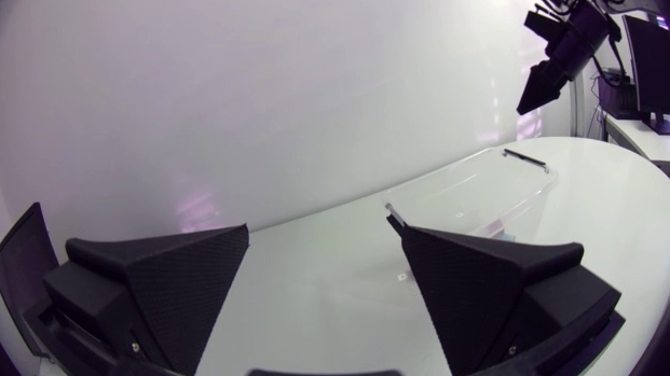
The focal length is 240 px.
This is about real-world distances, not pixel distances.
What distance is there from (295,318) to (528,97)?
53.6 centimetres

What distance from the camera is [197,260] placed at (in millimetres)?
72

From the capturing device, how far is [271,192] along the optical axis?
2.491ft

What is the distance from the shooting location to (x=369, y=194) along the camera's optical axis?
0.817m

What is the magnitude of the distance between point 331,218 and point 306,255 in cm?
16.8

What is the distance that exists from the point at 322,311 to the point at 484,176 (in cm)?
42.8

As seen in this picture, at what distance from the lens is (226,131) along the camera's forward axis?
0.663 metres

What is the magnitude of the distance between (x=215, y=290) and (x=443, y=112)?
0.841 metres

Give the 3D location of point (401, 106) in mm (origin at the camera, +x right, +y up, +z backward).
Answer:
(213, 254, -718)

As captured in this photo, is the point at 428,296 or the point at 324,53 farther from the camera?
the point at 324,53

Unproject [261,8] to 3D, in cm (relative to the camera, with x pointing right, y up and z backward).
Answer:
(-20.7, 51.1, -53.6)

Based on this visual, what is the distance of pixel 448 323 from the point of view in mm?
76

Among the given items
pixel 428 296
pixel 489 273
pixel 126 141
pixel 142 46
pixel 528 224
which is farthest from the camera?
pixel 126 141

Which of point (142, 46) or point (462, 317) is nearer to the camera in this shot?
point (462, 317)

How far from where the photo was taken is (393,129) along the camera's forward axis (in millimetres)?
744

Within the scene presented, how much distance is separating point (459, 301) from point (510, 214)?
278mm

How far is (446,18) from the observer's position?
2.034ft

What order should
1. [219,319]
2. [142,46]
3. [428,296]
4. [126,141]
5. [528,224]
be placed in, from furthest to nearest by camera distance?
1. [126,141]
2. [142,46]
3. [219,319]
4. [528,224]
5. [428,296]

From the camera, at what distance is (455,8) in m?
0.605

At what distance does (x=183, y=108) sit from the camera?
24.00 inches

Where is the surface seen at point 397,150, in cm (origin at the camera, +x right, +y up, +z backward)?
(20.5, 12.1, -77.3)

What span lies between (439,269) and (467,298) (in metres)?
0.020

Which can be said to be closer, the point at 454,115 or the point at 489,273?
the point at 489,273
